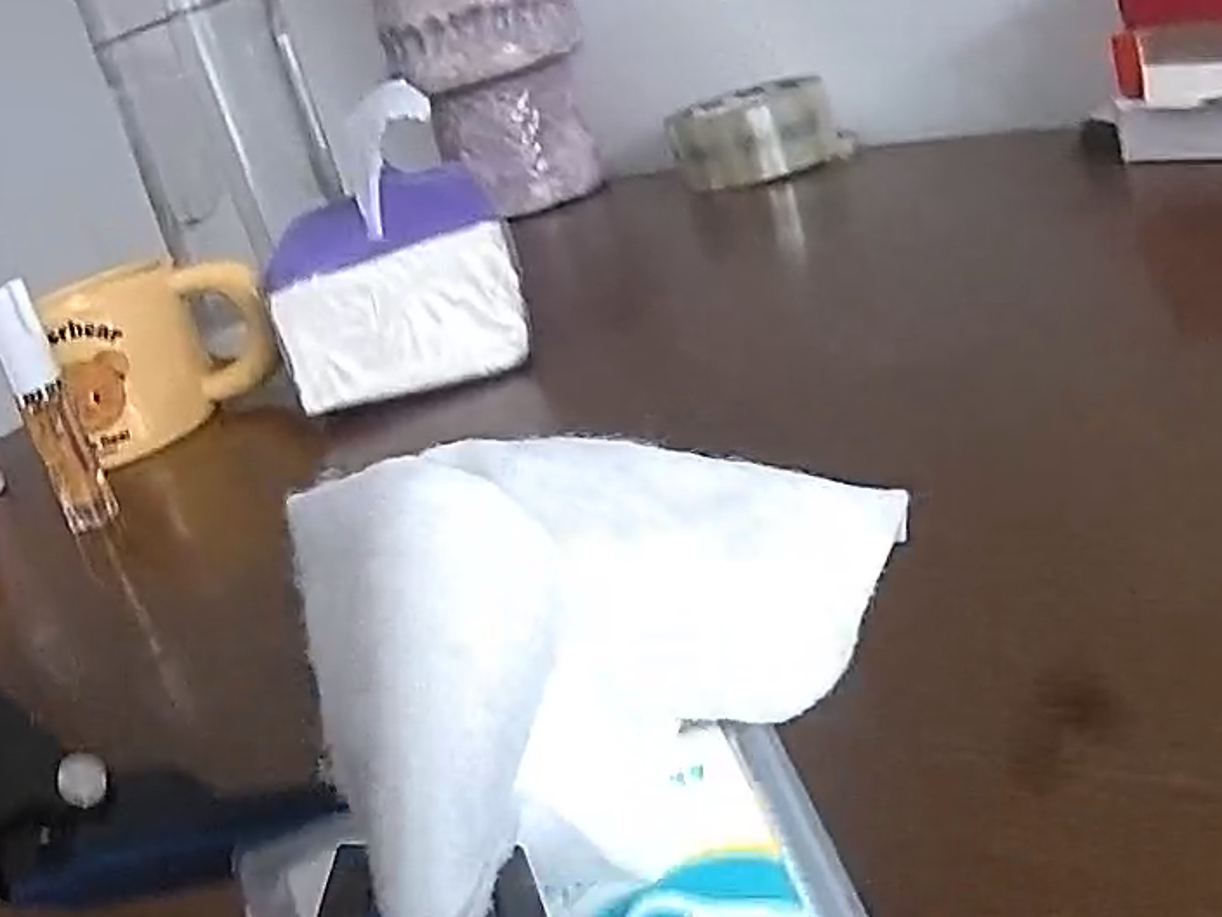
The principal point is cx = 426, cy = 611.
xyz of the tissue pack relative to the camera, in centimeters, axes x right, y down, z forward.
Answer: [-1.5, -9.7, 49.8]
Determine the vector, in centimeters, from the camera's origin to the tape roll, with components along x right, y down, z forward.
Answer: [18.0, -23.8, 68.2]
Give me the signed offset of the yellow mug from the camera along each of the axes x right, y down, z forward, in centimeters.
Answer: [-13.5, -8.8, 56.2]
